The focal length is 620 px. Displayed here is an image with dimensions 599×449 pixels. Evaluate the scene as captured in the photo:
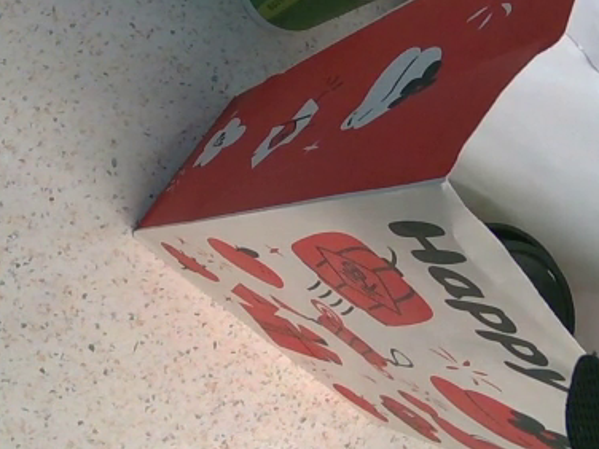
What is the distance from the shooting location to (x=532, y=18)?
15.7 centimetres

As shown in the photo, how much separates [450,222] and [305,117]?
0.402 feet

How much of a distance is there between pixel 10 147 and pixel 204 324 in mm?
152

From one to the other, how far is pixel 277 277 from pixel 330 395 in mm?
174

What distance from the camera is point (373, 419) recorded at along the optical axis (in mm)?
421

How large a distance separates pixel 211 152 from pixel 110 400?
0.494ft

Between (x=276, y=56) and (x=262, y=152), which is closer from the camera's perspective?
(x=262, y=152)

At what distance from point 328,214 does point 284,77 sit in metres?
0.17

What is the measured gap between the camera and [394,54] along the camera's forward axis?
0.21m

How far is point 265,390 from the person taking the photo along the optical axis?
15.57 inches

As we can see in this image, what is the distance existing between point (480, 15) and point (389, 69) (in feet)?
0.12

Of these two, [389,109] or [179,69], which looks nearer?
[389,109]

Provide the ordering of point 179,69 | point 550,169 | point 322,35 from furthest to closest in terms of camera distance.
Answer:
point 322,35 → point 179,69 → point 550,169

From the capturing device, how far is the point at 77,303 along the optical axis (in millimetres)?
344

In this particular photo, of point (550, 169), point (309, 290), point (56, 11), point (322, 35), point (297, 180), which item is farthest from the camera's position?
point (322, 35)

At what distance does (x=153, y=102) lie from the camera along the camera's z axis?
370mm

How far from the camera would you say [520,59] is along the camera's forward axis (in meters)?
0.14

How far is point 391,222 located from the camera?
0.509 ft

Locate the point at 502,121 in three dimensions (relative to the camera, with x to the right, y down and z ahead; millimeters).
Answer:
(88, -45, 270)

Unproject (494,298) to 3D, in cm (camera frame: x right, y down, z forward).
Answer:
(4.7, 1.7, 15.4)

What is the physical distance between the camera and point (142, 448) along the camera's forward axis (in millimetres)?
359

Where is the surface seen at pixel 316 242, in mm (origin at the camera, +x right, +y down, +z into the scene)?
(5, 6, 201)

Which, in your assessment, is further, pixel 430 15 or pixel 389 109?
pixel 430 15
